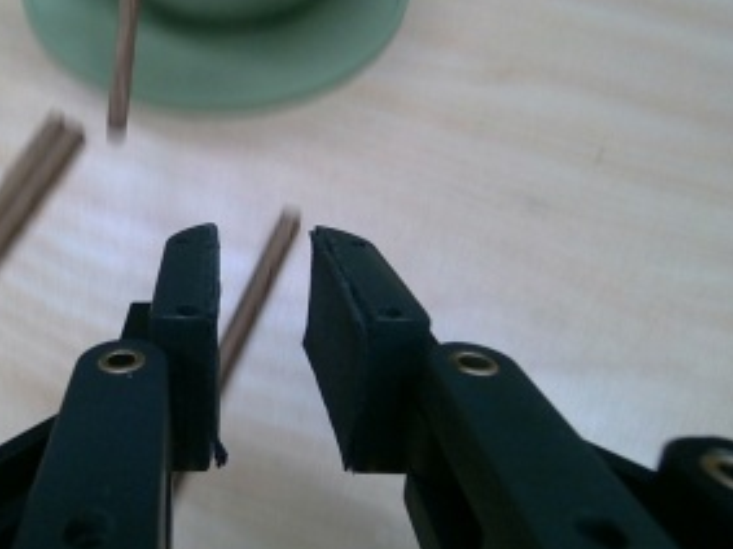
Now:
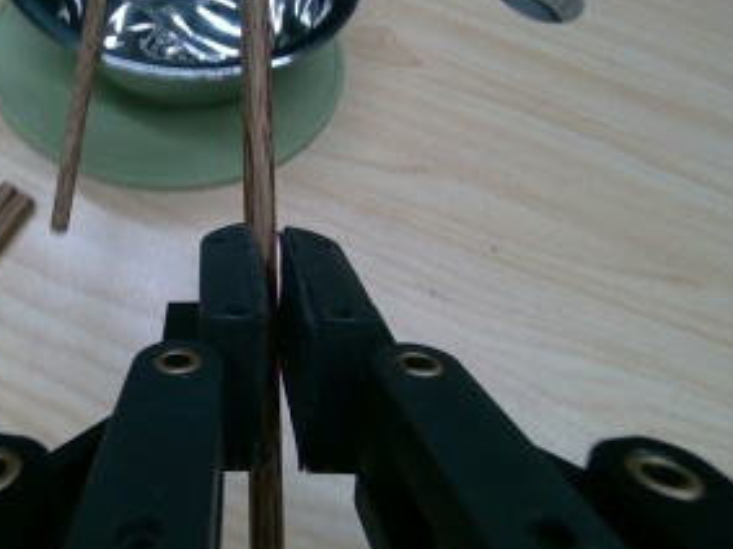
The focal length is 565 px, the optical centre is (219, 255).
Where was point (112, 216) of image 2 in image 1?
[167, 149]
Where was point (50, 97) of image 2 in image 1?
[93, 26]
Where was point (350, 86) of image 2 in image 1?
out of view
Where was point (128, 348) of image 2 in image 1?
hidden
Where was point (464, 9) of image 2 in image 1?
out of view
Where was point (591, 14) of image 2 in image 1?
out of view
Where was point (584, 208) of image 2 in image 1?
[704, 107]
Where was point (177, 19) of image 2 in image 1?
out of view
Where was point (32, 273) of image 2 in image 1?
[87, 207]
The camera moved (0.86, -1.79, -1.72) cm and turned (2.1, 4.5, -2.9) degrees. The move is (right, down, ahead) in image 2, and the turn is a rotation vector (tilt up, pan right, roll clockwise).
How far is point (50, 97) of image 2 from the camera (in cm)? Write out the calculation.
Match in image 1: (93, 26)
Lens distortion: small
With the camera's turn undone = (93, 26) rotated by (-2.1, -4.5, 2.9) degrees = (59, 38)
Shift in y = 38 - 97 = -59 px
Pixels from centre = 38 - 255 = -217 px
Depth = (focal length * move down - pixels from centre * move ahead) / shift = (565 * (-1.79) - (-217) * (-1.72)) / (-59) = (-1011.35 - 373.24) / (-59) = -1384.59 / (-59) = 23.5 cm
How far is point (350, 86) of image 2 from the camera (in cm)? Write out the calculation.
Match in image 1: out of view, so can't triangulate
Depth ~ 25.7 cm
